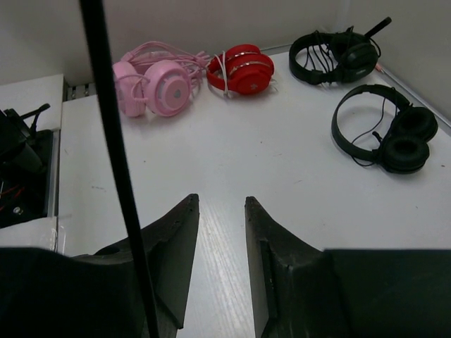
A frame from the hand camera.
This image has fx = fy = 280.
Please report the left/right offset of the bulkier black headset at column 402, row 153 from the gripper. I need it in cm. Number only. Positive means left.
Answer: -28.1
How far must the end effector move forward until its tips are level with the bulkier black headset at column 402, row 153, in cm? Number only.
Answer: 22.5
